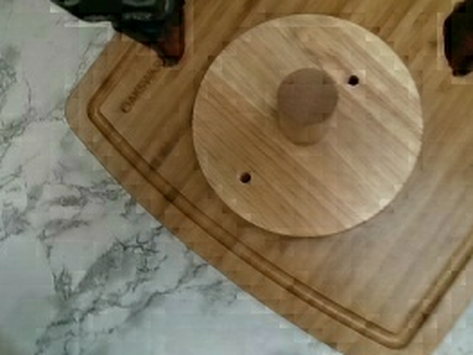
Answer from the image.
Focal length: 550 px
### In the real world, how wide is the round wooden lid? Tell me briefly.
The round wooden lid: about 14.1 centimeters.

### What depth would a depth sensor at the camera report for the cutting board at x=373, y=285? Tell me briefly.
Roughly 35.2 centimeters.

